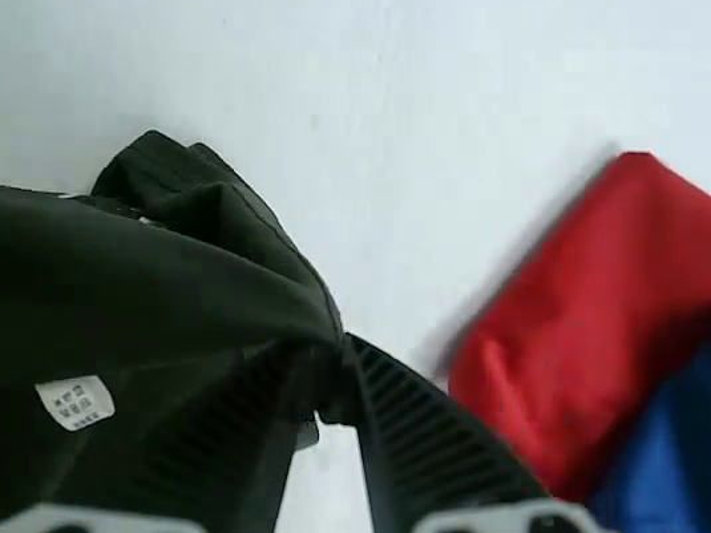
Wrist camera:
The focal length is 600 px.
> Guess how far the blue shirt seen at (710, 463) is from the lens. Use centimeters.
23.3
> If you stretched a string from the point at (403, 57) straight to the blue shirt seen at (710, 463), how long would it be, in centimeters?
20.7
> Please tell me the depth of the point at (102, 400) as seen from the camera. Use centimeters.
23.6
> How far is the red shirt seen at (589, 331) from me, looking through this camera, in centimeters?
24.4
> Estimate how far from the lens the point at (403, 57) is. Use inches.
10.2
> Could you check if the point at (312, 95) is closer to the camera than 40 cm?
Yes.
